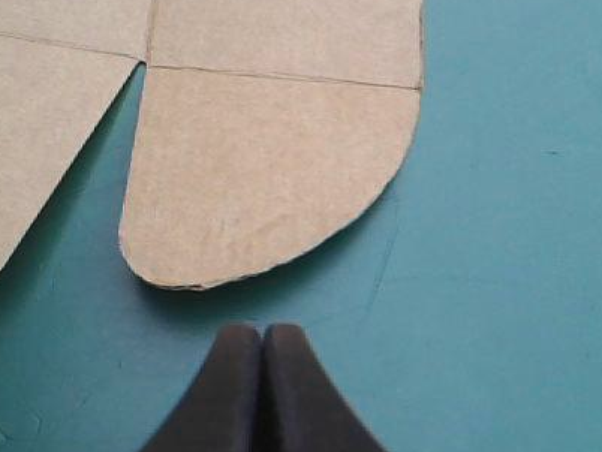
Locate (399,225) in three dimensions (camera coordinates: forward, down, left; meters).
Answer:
(0.238, 0.000, -0.031)

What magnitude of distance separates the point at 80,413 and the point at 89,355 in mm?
16

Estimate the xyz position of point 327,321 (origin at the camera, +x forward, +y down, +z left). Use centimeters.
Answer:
(22.3, 2.8, -0.8)

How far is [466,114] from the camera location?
0.841 feet

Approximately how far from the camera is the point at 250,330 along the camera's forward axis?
11.6cm

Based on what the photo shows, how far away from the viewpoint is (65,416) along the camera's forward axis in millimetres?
200

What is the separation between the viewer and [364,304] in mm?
226

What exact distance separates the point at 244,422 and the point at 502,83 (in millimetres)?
203

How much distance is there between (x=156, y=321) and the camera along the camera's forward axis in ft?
0.704

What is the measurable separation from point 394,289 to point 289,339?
12.1 cm

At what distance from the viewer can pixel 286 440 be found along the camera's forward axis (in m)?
0.086

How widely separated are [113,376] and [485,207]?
12.7 cm

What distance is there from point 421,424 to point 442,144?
9.2 cm

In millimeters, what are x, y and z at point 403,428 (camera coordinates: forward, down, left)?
(214, 57, -28)

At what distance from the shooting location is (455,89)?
0.853 feet

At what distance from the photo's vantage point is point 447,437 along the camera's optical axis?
215mm

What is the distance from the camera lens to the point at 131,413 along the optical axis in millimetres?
202
